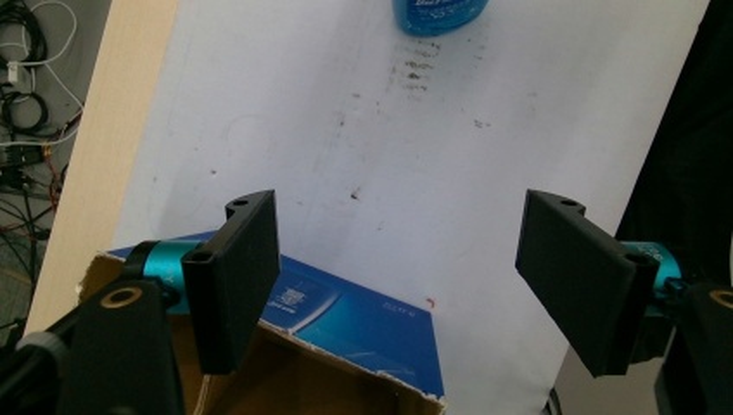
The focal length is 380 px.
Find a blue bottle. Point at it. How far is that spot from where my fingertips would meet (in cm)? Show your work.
Where the fingertips would meet: at (398, 232), depth ≈ 11.4 cm
Blue bottle: at (429, 18), depth ≈ 35.1 cm
Ahead = object depth - fingertip depth = 35.1 - 11.4 = 23.7 cm
Right of the fingertips ≈ 4.9 cm
Down from the fingertips ≈ -18.5 cm
Straight-line distance = √(ahead² + right² + down²) = √(23.7² + 4.9² + (-18.5)²) = 30.5 cm
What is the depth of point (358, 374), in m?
0.40
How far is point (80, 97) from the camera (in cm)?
110.1
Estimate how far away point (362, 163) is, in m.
0.39
